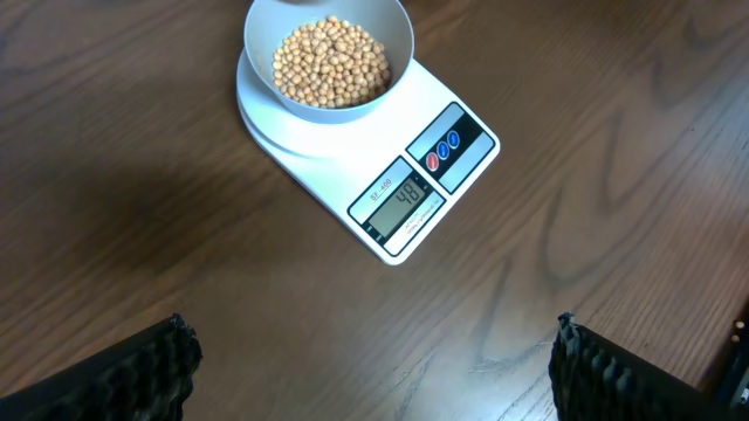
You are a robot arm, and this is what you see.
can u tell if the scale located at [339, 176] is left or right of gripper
left
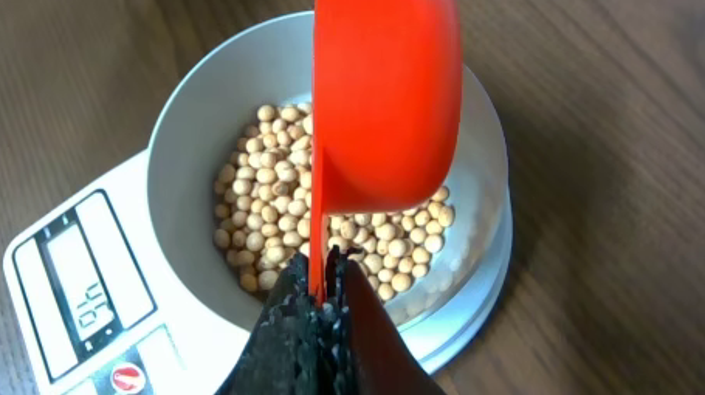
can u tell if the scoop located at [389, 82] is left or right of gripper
right
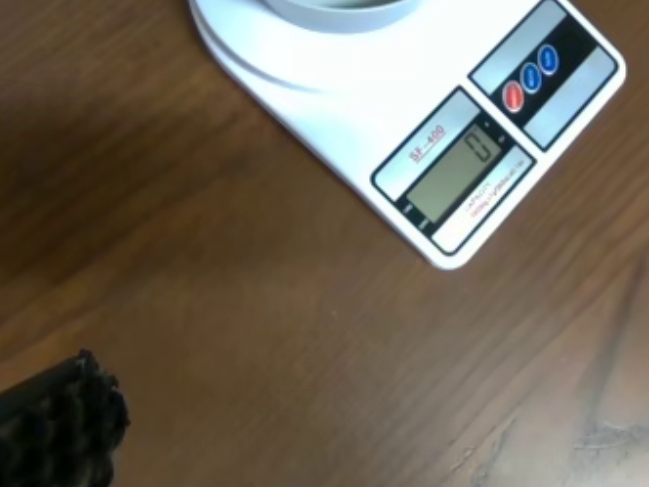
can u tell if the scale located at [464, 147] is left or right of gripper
right
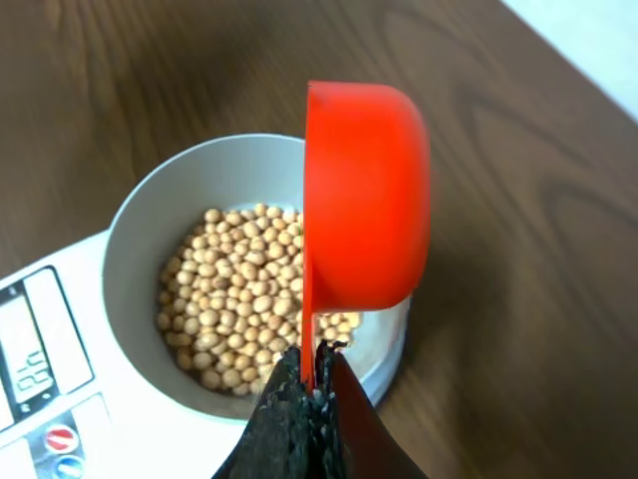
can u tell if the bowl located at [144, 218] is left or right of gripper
left
